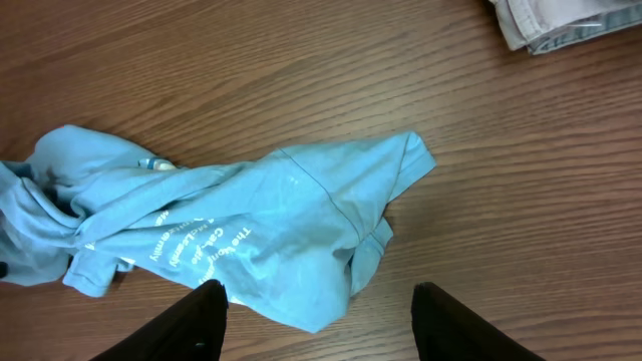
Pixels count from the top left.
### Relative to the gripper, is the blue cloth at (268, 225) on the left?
yep

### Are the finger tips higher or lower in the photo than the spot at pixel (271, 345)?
higher

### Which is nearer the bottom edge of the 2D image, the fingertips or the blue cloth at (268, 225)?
the fingertips

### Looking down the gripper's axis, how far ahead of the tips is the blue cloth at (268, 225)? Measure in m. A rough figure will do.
0.20

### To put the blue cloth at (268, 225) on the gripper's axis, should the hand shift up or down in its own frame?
down

